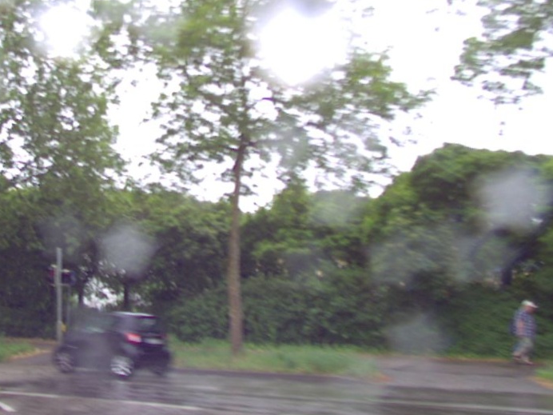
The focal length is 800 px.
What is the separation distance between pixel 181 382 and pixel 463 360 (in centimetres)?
936

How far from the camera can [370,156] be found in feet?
71.1

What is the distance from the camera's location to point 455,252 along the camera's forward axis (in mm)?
25446

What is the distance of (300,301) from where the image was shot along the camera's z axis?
90.6 feet

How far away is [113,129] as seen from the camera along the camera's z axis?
90.7 feet

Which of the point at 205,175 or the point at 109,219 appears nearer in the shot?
the point at 205,175

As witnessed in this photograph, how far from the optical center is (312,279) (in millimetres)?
31146

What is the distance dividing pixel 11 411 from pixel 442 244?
16.5m

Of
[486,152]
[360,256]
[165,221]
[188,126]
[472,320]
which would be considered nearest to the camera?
[188,126]

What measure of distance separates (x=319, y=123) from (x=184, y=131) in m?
4.05

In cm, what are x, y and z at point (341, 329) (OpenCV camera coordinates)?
(200, 380, 2643)

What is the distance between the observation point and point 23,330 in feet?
109

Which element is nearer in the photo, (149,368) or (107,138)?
(149,368)

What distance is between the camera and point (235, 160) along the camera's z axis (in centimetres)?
2180

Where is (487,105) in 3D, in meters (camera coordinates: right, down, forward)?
(4.47, -2.12, 19.24)

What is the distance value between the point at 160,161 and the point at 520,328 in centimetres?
1072

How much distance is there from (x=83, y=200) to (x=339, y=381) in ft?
48.0

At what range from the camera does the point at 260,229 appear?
31.1m

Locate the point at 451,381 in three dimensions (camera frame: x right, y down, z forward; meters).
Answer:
(3.70, 3.67, 18.21)

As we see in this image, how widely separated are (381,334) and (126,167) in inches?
385

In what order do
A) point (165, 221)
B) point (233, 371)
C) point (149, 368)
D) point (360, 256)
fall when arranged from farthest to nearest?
1. point (360, 256)
2. point (165, 221)
3. point (233, 371)
4. point (149, 368)

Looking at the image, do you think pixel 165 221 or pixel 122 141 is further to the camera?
pixel 165 221

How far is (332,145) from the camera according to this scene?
20359 millimetres
